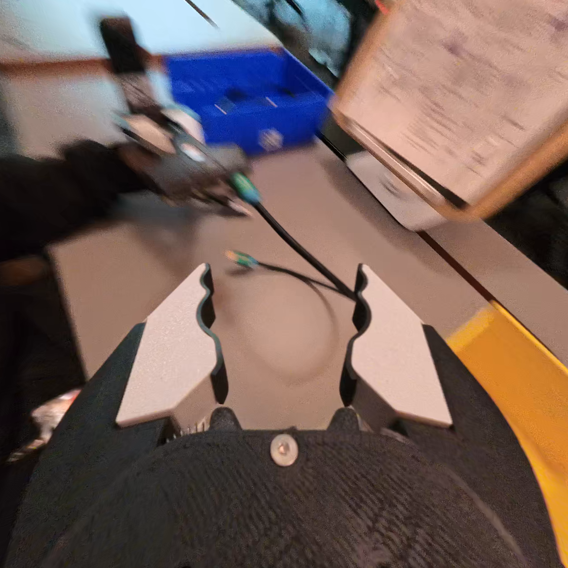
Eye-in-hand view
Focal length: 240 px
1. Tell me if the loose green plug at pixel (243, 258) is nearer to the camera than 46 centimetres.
yes
